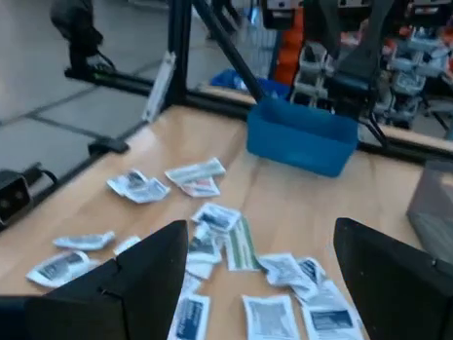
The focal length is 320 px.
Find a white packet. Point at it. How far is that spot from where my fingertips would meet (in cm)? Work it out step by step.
Where the fingertips would meet: at (260, 230), depth ≈ 10.9 cm
White packet: at (272, 325), depth ≈ 28.7 cm
Forward = object depth - fingertip depth = 28.7 - 10.9 = 17.8 cm
Right of the fingertips ≈ 2.8 cm
Down from the fingertips ≈ 11.8 cm
Distance = √(forward² + right² + down²) = √(17.8² + 2.8² + 11.8²) = 21.5 cm
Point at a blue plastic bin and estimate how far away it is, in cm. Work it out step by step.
Pixel: (302, 136)
Opposite edges: (248, 120), (352, 151)
Span in pixels = √((352 - 248)² + (151 - 120)²) = 109 px
Actual span ≈ 17.4 cm
Distance from the camera = focal length × actual span / span in pixels = 320 × 17.4 / 109 = 51.1 cm
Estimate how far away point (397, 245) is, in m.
0.08
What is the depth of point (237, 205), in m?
0.43
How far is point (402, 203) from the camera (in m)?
0.49
